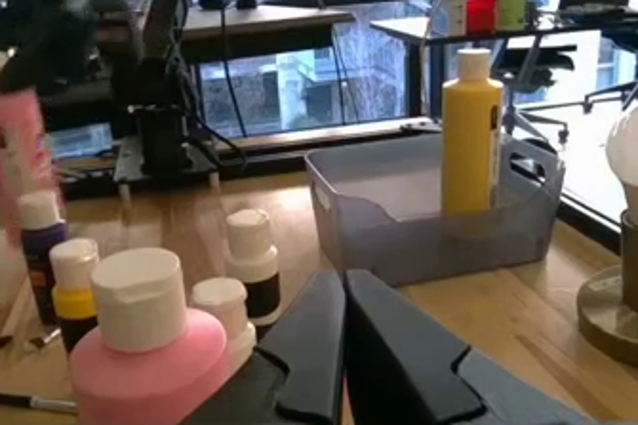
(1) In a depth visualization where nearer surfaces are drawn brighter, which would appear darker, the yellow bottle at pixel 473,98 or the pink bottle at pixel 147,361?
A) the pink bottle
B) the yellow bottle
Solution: B
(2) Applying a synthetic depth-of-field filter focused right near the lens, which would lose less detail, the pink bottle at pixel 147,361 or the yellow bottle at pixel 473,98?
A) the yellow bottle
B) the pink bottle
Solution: B
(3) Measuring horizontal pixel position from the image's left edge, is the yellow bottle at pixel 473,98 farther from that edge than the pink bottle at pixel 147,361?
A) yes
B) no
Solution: A
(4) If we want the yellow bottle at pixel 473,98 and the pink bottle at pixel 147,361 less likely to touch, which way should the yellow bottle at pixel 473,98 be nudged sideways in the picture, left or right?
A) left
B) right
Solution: B
